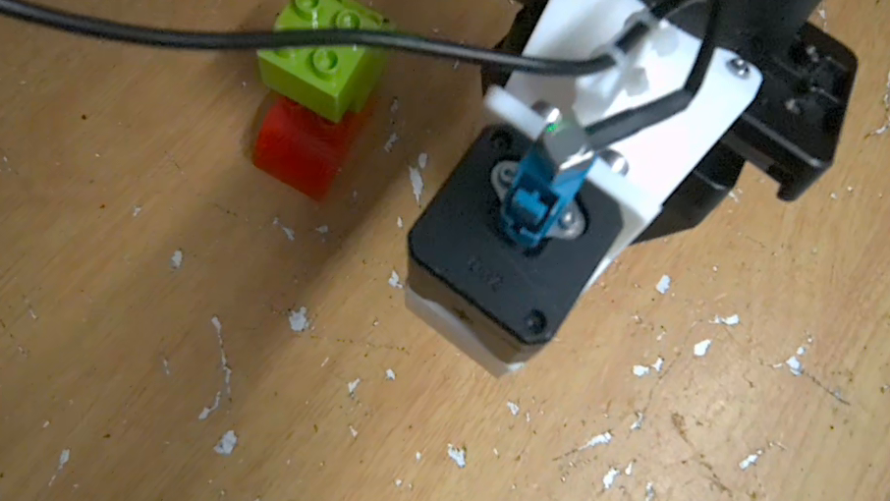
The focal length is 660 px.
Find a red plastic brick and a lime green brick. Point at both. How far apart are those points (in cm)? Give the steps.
Red plastic brick: pixel (303, 144), depth ≈ 25.8 cm
Lime green brick: pixel (329, 76), depth ≈ 22.4 cm
Difference across the image ≈ 2.3 cm
Depth difference = 25.8 − 22.4 = 3.4 cm
Total distance = √(difference across the image² + depth difference²) = √(2.3² + 3.4²) = 4.1 cm
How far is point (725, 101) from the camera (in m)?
0.15
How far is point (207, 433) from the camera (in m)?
0.25
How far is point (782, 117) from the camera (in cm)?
16.4
